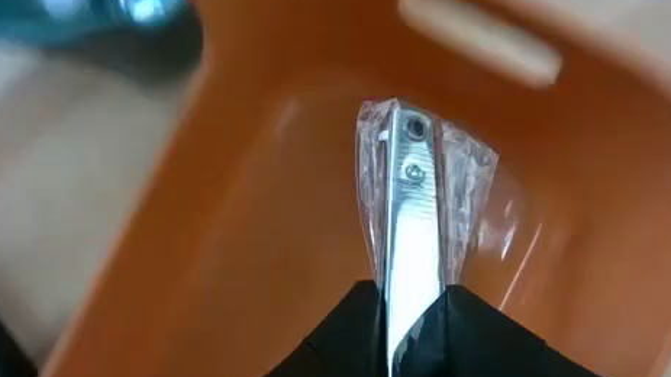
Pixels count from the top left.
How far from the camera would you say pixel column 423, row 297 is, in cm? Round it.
Pixel column 423, row 297 sits about 9 centimetres away.
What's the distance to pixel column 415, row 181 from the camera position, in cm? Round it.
I'd say 11 centimetres.
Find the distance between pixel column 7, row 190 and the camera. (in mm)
It's 216 millimetres away.
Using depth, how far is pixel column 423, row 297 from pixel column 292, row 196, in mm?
~121 millimetres
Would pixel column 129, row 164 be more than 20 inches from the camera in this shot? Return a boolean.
false
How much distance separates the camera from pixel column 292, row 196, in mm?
206 millimetres, roughly.
